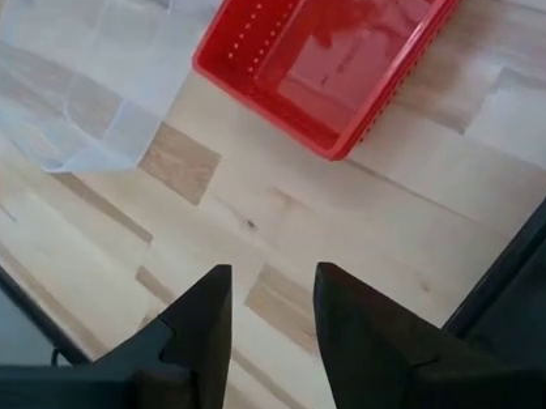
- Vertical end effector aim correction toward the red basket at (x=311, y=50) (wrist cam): Up.
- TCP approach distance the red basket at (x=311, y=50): 9.2 inches.
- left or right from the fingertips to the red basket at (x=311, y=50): Right.
